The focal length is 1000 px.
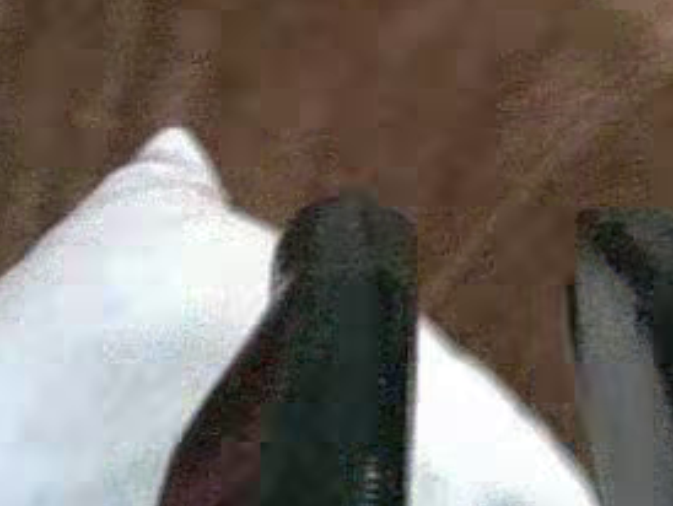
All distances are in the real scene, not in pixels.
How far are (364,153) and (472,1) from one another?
0.057m

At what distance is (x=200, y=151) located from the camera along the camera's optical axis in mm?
325

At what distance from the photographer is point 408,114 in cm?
30.0

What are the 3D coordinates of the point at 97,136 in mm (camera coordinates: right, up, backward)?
(-78, 39, -334)

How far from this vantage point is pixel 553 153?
0.285 m

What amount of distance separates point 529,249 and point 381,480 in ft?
0.750

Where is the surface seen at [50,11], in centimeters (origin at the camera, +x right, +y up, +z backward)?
(-9.4, 8.0, -33.0)

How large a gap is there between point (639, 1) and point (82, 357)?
0.193 m

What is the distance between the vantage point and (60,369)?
0.235 m

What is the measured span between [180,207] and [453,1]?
10.3 centimetres

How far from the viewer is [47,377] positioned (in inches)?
9.20

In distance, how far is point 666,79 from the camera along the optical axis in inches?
11.24

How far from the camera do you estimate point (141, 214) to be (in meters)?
0.277

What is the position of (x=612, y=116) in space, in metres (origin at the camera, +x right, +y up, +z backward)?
(0.081, 0.040, -0.283)

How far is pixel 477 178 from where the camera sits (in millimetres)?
292

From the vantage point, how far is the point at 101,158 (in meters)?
0.336
